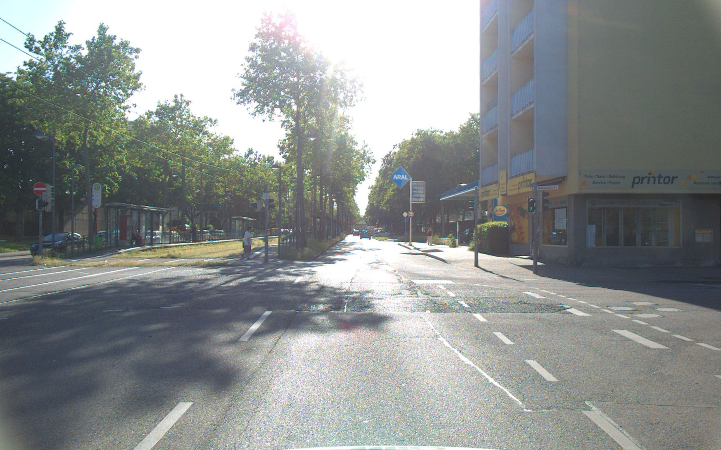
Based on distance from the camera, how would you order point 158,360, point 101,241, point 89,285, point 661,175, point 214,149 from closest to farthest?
1. point 158,360
2. point 89,285
3. point 661,175
4. point 101,241
5. point 214,149

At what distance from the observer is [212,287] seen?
15086 millimetres

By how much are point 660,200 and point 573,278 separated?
934 cm

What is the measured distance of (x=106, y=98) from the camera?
116 ft

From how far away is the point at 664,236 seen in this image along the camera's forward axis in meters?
27.7

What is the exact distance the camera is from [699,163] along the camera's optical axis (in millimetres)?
25949

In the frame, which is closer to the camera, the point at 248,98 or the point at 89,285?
the point at 89,285

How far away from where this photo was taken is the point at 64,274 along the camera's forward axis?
18.7m

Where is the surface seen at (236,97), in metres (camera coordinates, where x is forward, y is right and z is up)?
(34.42, -7.39, 6.72)

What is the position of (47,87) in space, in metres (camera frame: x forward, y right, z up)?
(32.32, -17.03, 6.83)

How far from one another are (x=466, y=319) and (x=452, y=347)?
2354mm

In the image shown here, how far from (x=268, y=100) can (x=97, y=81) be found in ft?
30.8

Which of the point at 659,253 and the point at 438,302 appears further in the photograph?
the point at 659,253

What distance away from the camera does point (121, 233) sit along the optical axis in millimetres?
39105

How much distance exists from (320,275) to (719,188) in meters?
18.1

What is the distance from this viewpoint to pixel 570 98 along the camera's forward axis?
26.2m

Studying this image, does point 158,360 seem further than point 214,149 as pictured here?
No

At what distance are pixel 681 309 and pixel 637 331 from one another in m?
3.06

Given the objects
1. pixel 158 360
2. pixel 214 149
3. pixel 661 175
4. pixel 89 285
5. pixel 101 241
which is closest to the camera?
pixel 158 360

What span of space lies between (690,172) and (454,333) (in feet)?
70.7

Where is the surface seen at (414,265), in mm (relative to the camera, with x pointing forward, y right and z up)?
(26453, 2082, -1837)

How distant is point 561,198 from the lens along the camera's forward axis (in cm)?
2799

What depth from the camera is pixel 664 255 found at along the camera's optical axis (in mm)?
27037
